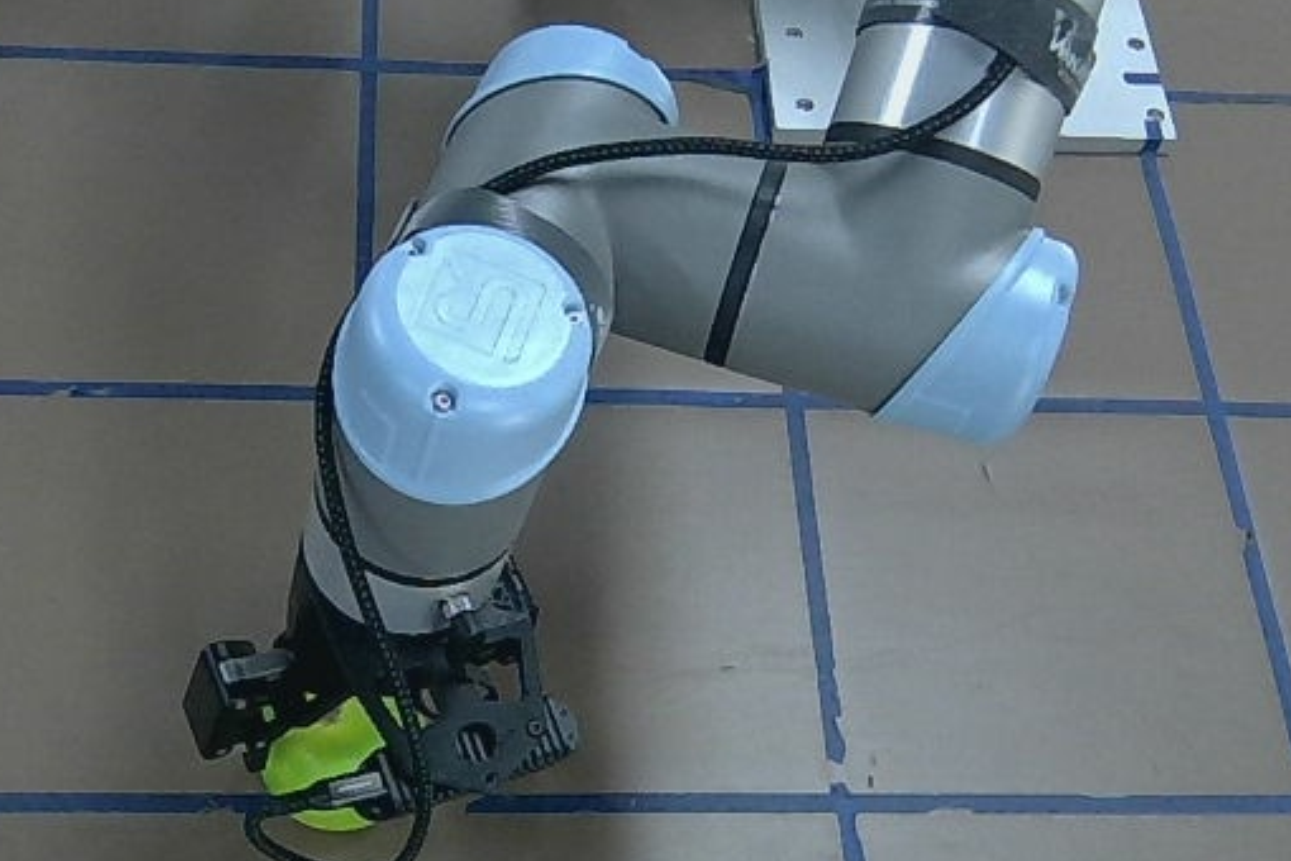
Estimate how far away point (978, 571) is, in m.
0.935
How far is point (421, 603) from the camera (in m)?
0.627
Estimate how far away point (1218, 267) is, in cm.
103.9
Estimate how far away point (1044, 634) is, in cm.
91.4
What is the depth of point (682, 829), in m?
0.859
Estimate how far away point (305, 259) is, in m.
1.008
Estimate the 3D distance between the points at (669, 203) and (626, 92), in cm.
5.2
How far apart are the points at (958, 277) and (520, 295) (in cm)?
15.1
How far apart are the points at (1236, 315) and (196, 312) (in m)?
0.602
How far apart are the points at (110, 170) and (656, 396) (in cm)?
34.9
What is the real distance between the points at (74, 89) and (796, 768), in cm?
59.4
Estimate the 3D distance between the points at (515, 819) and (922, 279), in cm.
37.4
